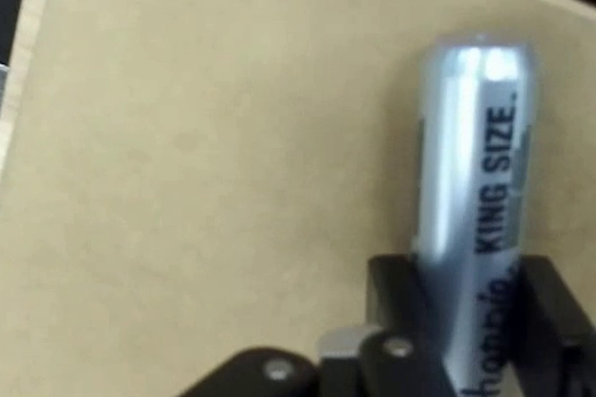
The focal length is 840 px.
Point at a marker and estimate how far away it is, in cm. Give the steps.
Location: (473, 145)
Endpoints: (415, 236), (519, 243)
Size in the image = √((519 − 415)² + (243 − 236)²) = 104 px
Physical size ≈ 1.9 cm
Depth = focal length × physical size ÷ size in the image = 840 × 1.9 ÷ 104 = 15.3 cm
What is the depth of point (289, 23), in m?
0.16
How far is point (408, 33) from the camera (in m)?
0.16
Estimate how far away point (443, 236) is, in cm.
15.6
